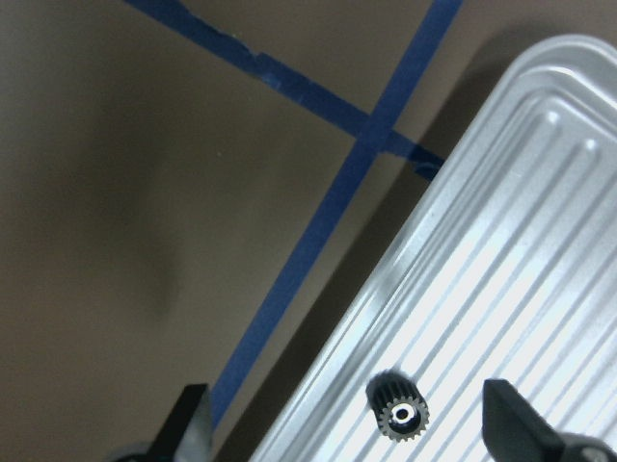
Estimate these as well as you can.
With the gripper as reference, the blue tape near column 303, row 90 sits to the left.
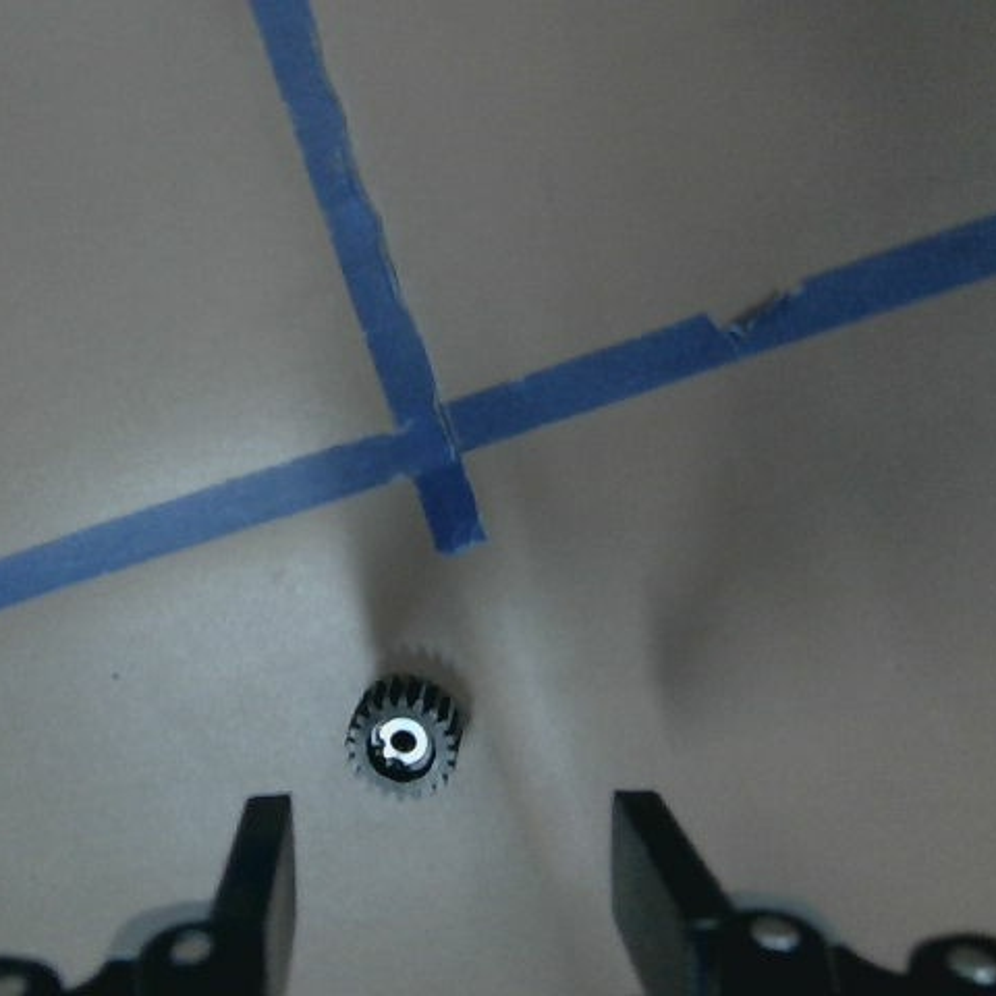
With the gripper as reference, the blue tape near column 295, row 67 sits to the left.
